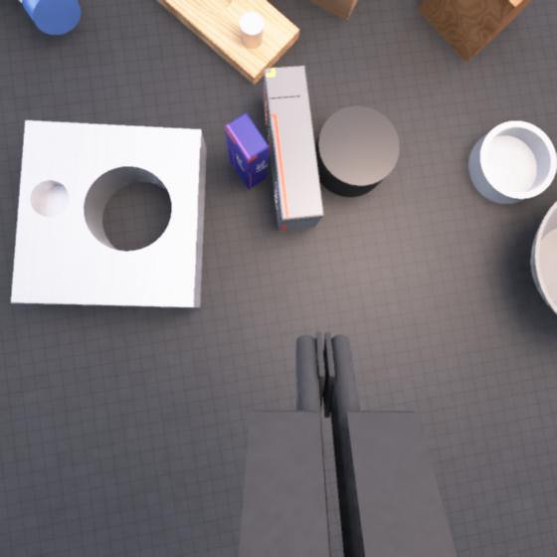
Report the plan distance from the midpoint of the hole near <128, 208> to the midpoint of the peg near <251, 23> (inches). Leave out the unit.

6

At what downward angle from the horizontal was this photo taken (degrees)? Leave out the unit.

84

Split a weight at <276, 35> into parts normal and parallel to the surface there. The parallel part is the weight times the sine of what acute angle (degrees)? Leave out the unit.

0

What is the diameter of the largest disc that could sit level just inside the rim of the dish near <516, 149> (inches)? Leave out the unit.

2

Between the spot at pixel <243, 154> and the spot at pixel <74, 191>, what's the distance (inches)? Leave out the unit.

4

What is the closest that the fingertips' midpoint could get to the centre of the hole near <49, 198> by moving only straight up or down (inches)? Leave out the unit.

6

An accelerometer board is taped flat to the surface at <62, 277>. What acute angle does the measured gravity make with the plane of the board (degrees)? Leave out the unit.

90

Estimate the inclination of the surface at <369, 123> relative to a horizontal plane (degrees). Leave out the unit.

0

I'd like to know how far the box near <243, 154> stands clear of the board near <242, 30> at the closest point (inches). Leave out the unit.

2

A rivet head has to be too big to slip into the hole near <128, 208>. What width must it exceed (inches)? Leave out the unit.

2

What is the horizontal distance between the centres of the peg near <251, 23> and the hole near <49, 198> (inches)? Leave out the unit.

7

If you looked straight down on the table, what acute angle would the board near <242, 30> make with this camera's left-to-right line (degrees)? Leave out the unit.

41

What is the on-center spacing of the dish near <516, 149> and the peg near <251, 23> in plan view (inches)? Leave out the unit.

8

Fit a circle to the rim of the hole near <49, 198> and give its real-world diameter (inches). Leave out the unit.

1

